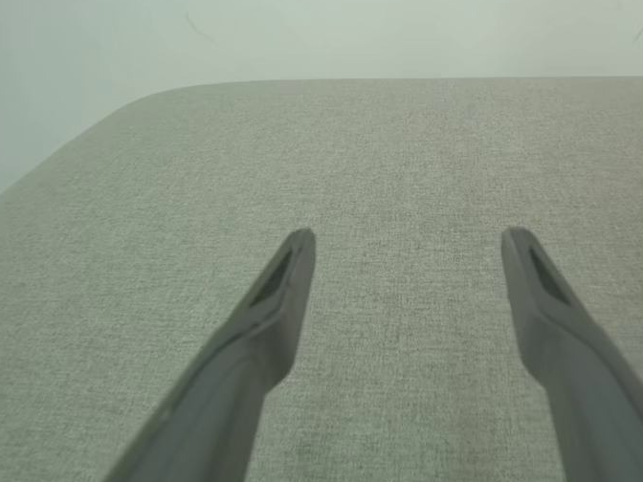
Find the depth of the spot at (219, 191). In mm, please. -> 316 mm.
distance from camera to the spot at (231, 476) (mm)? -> It's 72 mm away.
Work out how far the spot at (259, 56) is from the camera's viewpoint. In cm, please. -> Its depth is about 66.8 cm.
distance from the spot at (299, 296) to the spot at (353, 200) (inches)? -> 7.4 in or so.
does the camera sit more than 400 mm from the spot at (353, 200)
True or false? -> False.
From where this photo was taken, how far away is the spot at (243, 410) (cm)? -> The camera is 7.7 cm from the spot at (243, 410).
